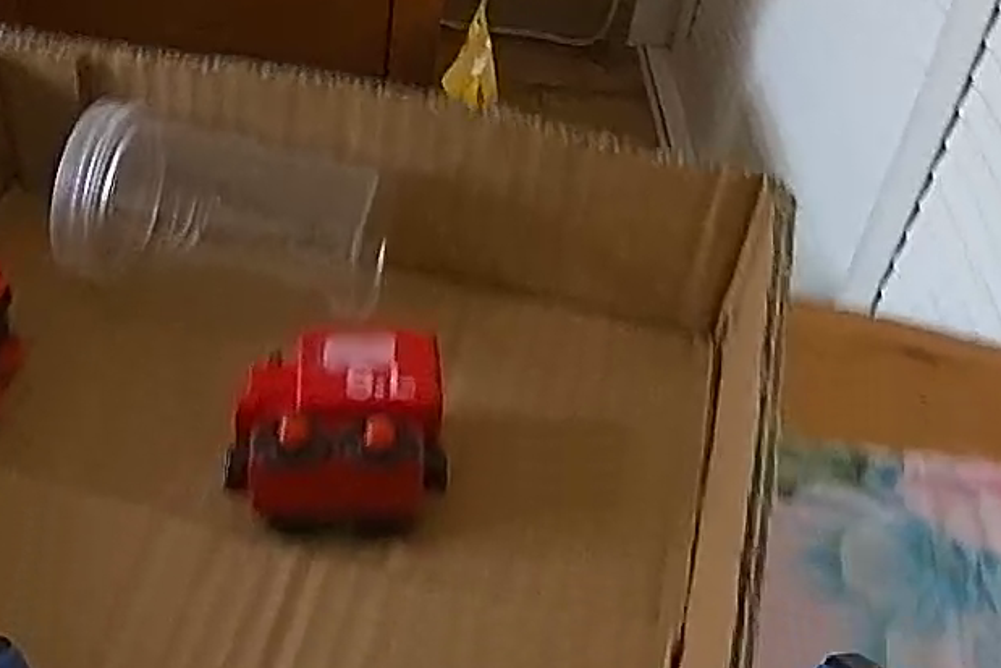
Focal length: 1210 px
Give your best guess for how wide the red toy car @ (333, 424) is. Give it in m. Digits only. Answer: 0.050
